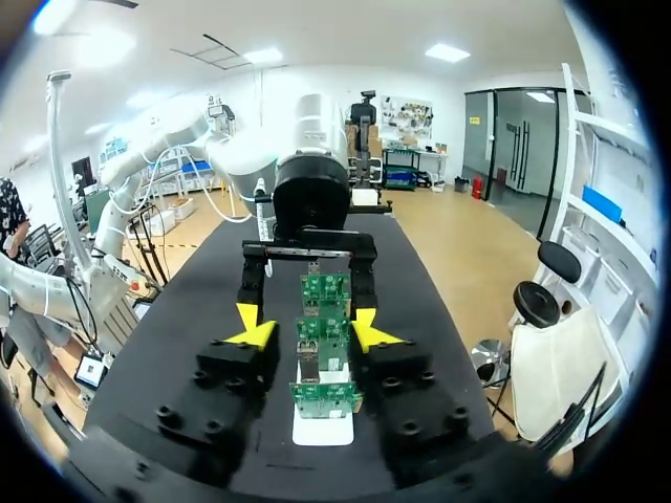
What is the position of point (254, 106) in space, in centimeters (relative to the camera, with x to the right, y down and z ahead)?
(-129.4, -265.9, 351.4)

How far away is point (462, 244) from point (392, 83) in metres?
3.303

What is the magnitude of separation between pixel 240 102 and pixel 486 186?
5092 millimetres

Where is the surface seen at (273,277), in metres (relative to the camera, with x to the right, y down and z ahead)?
(-0.118, 0.079, 0.525)

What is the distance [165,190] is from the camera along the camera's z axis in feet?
13.159

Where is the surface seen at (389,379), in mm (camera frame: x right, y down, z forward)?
(24, 48, 66)

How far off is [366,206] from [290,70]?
3088mm

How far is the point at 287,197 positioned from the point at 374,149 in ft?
11.766

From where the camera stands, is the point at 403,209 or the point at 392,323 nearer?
the point at 392,323

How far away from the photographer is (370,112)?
207.5cm

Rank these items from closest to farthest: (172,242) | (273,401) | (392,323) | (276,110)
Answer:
(273,401), (392,323), (172,242), (276,110)

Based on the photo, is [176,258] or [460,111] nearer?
[176,258]

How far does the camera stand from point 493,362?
2.850ft

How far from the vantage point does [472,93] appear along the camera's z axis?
9.750 feet

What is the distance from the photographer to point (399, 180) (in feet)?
12.018

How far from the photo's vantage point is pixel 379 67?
3.086 meters

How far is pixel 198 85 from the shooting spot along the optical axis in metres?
3.179

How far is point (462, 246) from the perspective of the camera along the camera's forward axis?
203.0cm

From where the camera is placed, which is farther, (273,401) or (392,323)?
(392,323)

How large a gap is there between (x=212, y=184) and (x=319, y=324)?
15.333 feet

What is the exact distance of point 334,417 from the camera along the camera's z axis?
0.731 feet

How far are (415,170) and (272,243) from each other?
160.00 inches

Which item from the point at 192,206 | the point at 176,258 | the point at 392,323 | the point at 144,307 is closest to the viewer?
the point at 392,323
